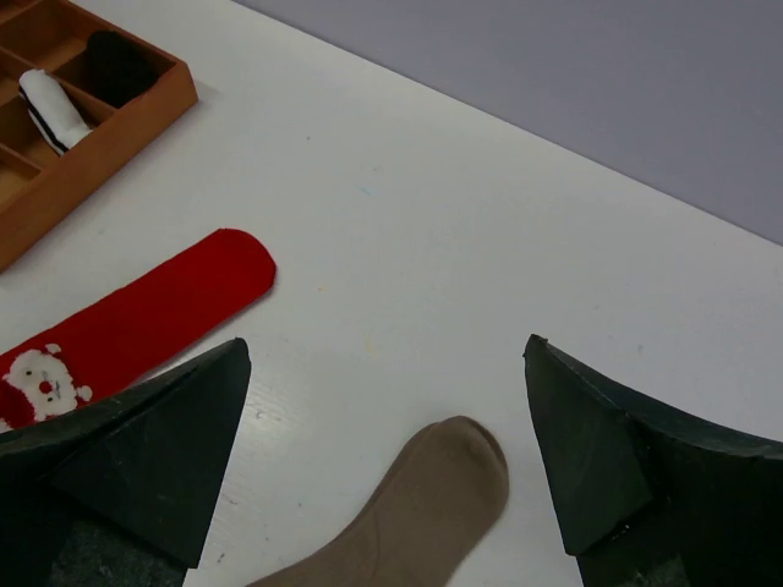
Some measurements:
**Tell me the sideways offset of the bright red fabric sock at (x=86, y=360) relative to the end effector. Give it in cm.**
24.6 cm to the left.

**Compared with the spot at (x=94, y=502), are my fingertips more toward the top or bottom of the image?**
Top.

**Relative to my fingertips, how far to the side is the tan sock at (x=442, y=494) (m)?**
0.036 m to the right.

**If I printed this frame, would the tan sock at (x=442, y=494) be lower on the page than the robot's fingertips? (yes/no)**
Yes.

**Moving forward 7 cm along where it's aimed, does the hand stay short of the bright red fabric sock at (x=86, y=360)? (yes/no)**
Yes.

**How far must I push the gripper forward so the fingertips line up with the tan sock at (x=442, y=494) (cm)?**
3.5 cm.

